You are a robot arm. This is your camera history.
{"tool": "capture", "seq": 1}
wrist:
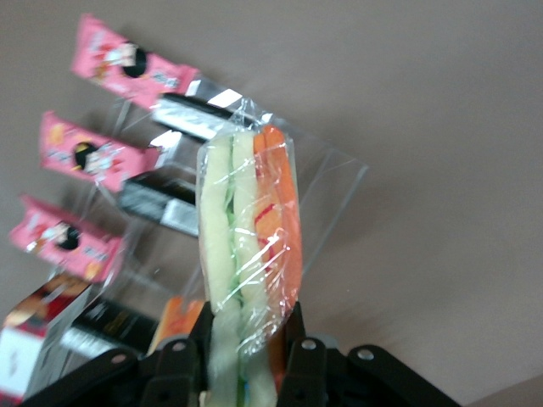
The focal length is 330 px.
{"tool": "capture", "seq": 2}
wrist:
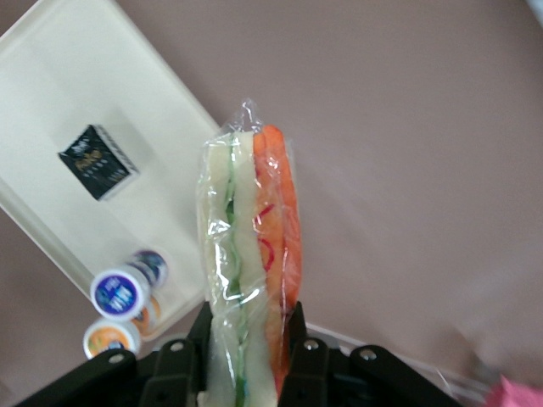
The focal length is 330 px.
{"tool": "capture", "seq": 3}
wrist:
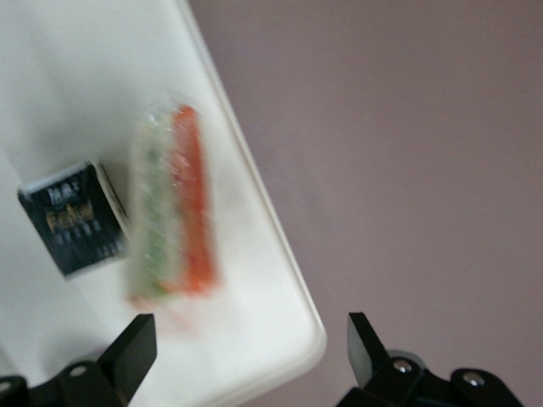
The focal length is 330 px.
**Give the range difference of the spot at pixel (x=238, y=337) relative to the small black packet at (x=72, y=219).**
Approx. 68 millimeters.

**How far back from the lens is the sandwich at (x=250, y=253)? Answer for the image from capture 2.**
Approx. 147 millimeters.

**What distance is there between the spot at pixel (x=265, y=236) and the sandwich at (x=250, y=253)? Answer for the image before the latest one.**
Approx. 11 millimeters.

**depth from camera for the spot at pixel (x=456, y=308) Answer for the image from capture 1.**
Approx. 425 millimeters.

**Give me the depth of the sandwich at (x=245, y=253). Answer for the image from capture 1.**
Approx. 149 millimeters.

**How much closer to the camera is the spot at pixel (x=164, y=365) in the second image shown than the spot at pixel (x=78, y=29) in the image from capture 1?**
264 millimeters.

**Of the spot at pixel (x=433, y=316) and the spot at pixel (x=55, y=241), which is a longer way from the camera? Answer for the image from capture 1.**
The spot at pixel (x=433, y=316).

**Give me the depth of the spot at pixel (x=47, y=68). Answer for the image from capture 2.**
Approx. 385 millimeters.

